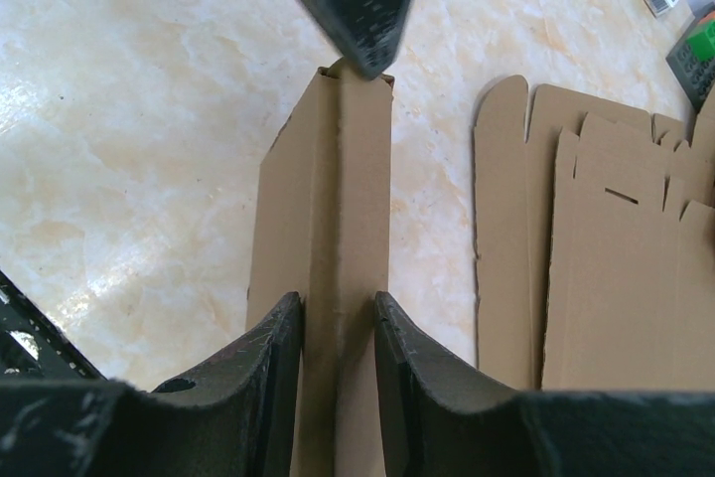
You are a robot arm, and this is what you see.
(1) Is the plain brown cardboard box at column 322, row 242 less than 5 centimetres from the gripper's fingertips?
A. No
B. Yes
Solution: B
